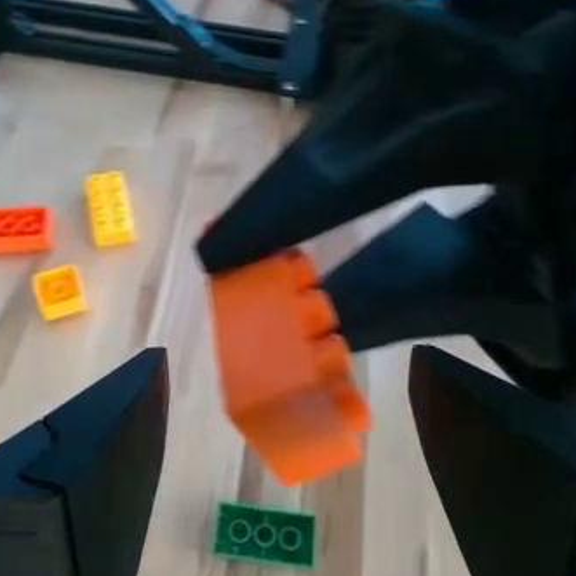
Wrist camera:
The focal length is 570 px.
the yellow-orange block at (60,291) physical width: 0.033 m
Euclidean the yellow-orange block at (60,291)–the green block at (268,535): 0.232 m
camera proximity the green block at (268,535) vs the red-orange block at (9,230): the green block
